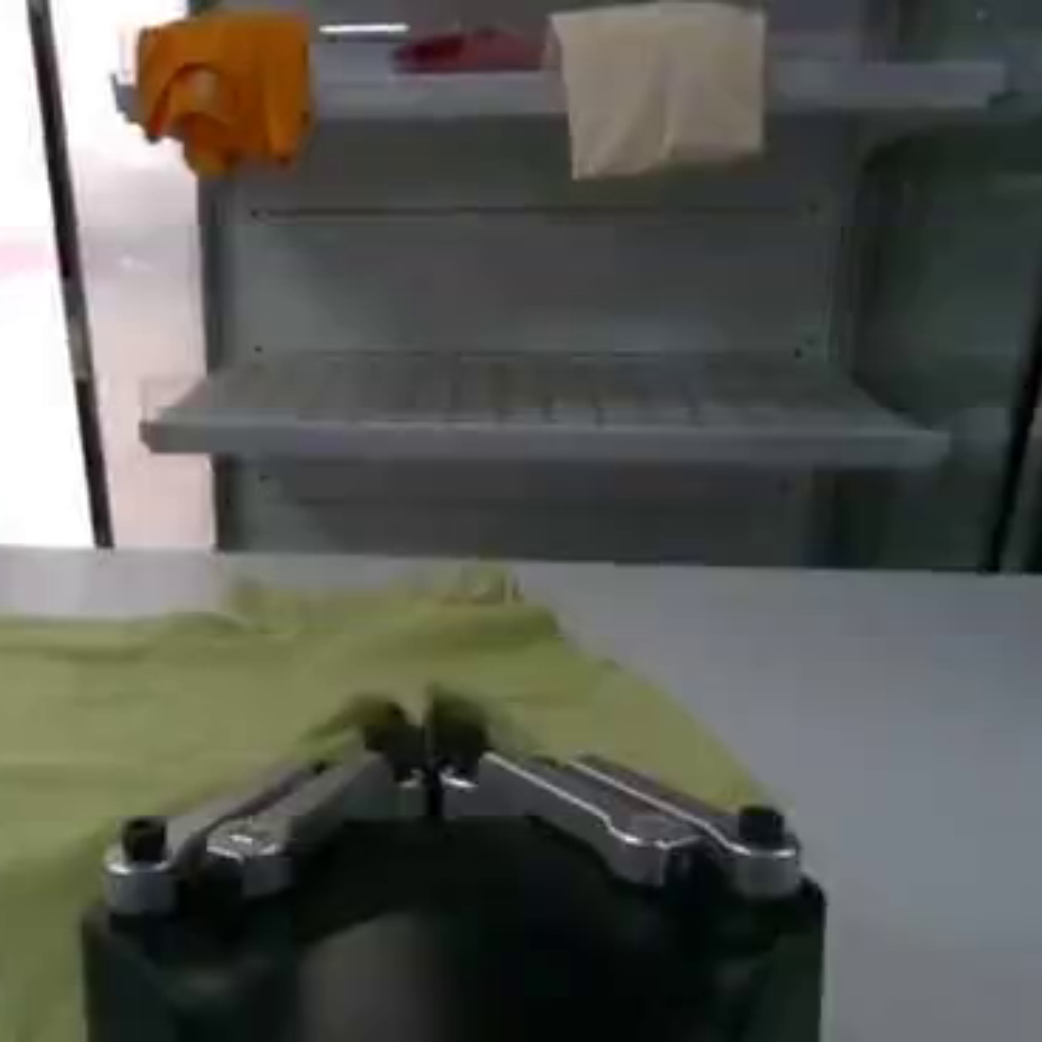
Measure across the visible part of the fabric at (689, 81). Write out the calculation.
Real size ≈ 18.9 cm
Edge pixels: (567, 97), (764, 72)
Size in the image = √((764 - 567)² + (97 - 72)²) = 199 px
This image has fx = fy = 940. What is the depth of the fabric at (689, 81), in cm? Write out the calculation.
Distance = focal length · real size / size in the image = 940 · 18.9 / 199 = 89.3 cm
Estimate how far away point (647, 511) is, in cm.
142.4
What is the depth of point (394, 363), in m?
1.331
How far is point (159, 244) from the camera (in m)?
1.608
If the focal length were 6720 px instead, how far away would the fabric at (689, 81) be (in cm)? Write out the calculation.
Distance = focal length · real size / size in the image = 6720 · 18.9 / 199 = 638.2 cm
